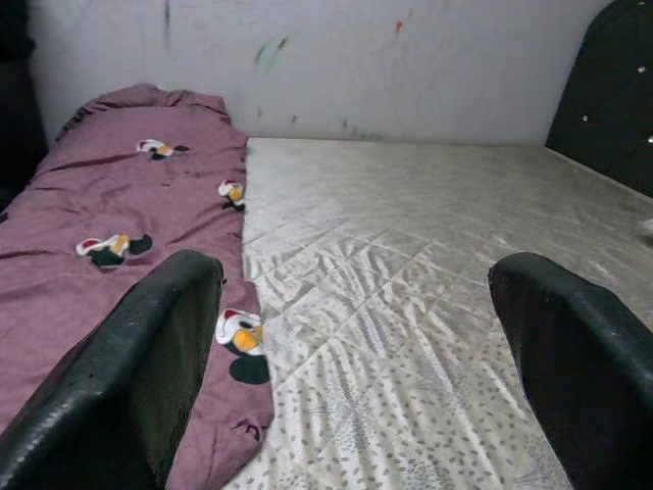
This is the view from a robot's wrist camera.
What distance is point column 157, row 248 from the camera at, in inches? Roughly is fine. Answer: 29 in.
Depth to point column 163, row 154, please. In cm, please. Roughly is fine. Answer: 110 cm.
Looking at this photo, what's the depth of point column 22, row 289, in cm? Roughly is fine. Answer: 61 cm.
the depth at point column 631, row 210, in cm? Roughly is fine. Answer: 118 cm.
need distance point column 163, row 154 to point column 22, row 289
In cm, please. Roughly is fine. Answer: 57 cm.
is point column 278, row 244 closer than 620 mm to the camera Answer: No.
